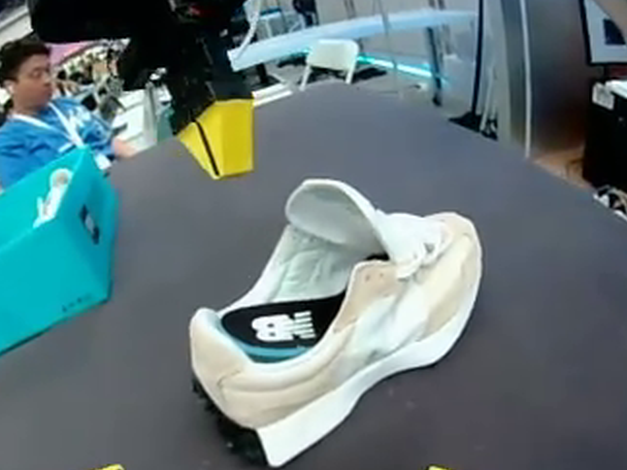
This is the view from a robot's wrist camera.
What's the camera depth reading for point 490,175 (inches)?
around 21.7 in

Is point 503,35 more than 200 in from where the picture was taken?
no

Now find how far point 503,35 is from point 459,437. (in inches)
around 78.0 in

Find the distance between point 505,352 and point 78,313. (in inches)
around 20.1 in

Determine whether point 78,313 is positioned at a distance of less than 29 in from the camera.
yes

